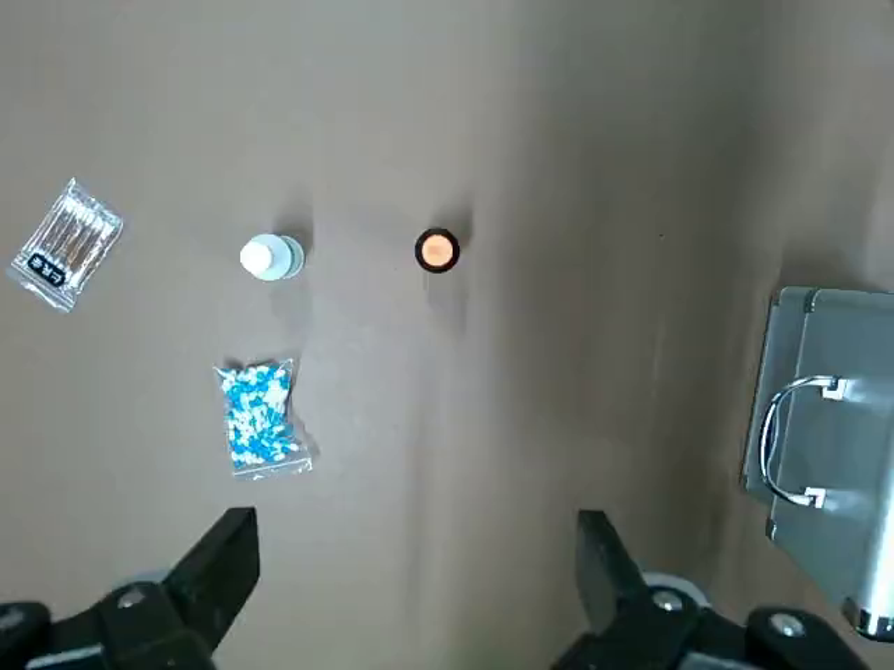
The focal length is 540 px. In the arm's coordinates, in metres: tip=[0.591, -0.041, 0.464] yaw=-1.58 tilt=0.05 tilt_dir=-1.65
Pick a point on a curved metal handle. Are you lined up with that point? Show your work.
Curved metal handle: pixel (830, 384)
Spot straight below the gripper: (428, 334)
Gap right in the picture ≈ 0.326 m
Gap up in the picture ≈ -0.020 m
Picture right, in the arm's axes = (cos(yaw), sin(yaw)) = (cos(-1.58), sin(-1.58)) = (-0.009, -1.000)
Picture up, in the arm's axes = (-sin(yaw), cos(yaw)) = (1.000, -0.009)
Move = gap right * picture right + gap up * picture up = 0.326 * (-0.009, -1.000) + (-0.020) * (1.000, -0.009) = (-0.023, -0.326) m
Goal = tip + move = (0.591, -0.041) + (-0.023, -0.326) = (0.568, -0.367) m
Length of the move = sqrt((-0.023)^2 + (-0.326)^2) = 0.327 m
Lined up (within 0.02 m)? 0.327 >= 0.02, so no
